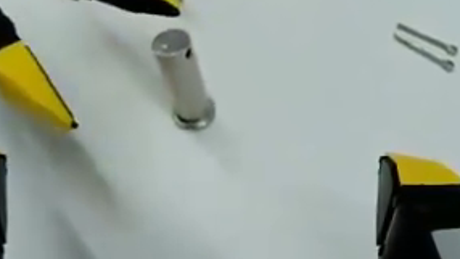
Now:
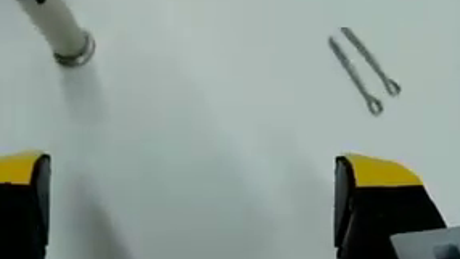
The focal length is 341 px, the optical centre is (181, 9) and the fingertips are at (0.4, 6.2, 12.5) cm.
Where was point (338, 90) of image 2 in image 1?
[415, 66]
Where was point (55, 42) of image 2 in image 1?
[185, 106]
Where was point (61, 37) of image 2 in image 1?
[195, 97]
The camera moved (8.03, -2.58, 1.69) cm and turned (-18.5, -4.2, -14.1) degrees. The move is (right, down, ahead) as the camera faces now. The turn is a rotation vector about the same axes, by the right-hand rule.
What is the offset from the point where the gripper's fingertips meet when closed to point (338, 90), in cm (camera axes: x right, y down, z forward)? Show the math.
Same point in image 1: (415, 66)
Lens distortion: too large to triangulate
Estimated depth ~ 16.9 cm
Right of the camera ~ 8.5 cm
Down from the camera ~ 4.5 cm
Offset = (right, down, depth) - fingertips = (8.5, 4.5, 16.9) - (0.4, 6.2, 12.5) = (8.1, -1.7, 4.4) cm
If I closed now, would that point be between the fingertips? no
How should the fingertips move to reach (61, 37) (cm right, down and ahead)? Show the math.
Same point in image 1: (195, 97)
Lens distortion: small
Without the rotation = (195, 97) rotated by (18.5, 4.2, 14.1) degrees = (211, -10)
Disparity in x = 211 - 61 = 150 px
Pixels from centre = 211 - 181 = 30 px
Depth = (focal length * move right - pixels from centre * move ahead) / disparity = (341 * 8.03 - 30 * 1.69) / 150 = (2738.23 - 50.7) / 150 = 2687.53 / 150 = 17.9 cm
Right of the camera ~ -6.6 cm
Down from the camera ~ 1.6 cm
Offset = (right, down, depth) - fingertips = (-6.6, 1.6, 17.9) - (0.4, 6.2, 12.5) = (-7.0, -4.6, 5.4) cm
If I closed now, would that point be between the fingertips? no
